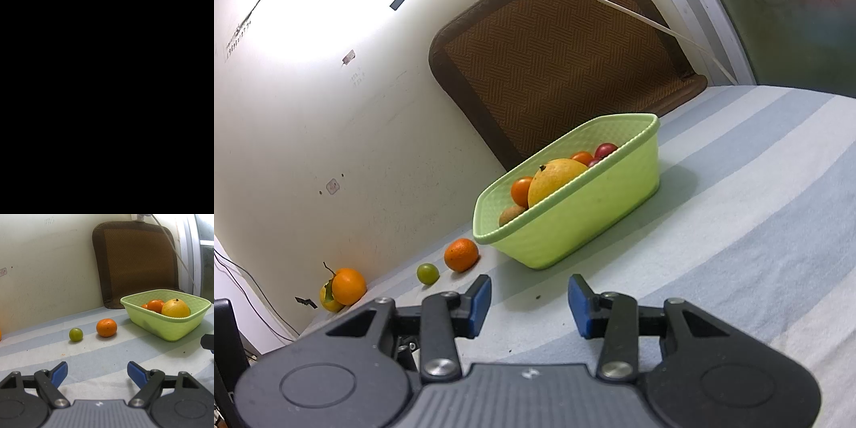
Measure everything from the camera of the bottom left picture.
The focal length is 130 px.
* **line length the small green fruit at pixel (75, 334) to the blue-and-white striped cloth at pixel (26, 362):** 118 millimeters.
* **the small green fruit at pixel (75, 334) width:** 30 millimeters.
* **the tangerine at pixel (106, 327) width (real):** 41 millimeters.
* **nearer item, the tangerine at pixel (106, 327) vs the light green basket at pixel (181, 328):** The light green basket.
